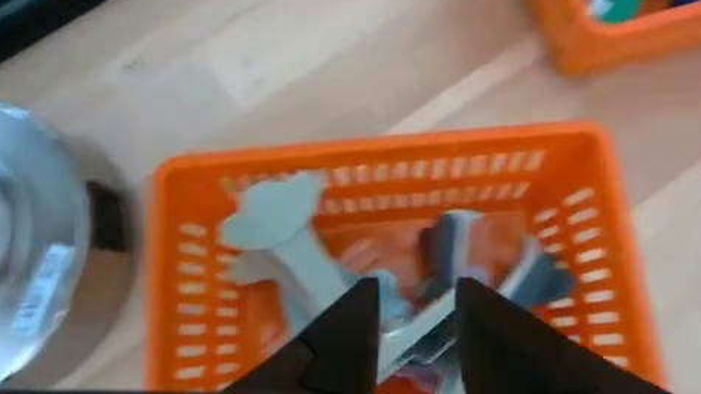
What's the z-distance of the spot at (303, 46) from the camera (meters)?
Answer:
0.243m
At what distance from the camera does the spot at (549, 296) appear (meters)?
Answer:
0.167m
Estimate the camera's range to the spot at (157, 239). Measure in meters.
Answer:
0.160m
